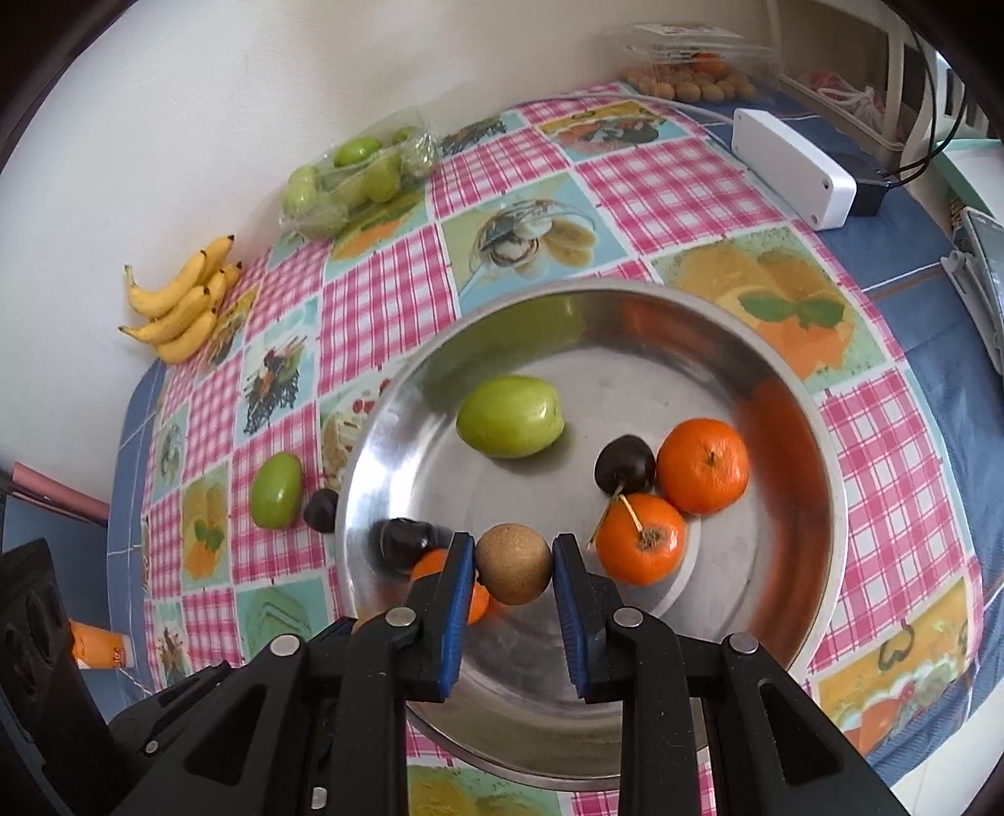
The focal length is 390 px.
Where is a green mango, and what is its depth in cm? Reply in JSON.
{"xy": [510, 415], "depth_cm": 17.0}
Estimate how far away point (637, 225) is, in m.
0.221
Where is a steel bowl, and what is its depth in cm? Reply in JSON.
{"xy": [810, 402], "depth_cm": 12.5}
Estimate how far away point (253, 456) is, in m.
0.279
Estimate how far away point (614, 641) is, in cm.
7.6
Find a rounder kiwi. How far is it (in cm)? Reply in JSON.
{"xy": [513, 563], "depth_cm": 11.2}
